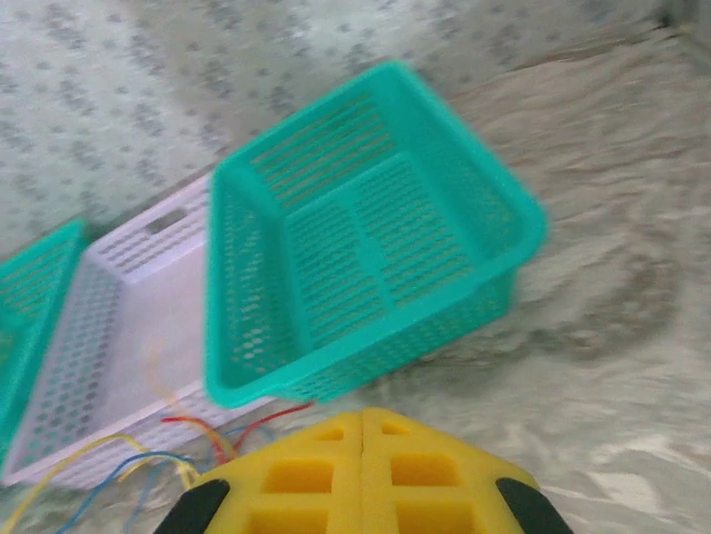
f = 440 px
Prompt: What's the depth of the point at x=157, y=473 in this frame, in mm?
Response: Close to 418 millimeters.

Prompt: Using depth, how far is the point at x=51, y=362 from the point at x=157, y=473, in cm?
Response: roughly 18.3 centimeters

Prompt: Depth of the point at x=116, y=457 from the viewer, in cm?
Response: 40.4 centimeters from the camera.

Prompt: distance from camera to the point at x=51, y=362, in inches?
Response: Its depth is about 18.8 inches.

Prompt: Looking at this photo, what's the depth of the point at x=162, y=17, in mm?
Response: 497 millimeters or so.

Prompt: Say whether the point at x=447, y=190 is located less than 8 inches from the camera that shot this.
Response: No.

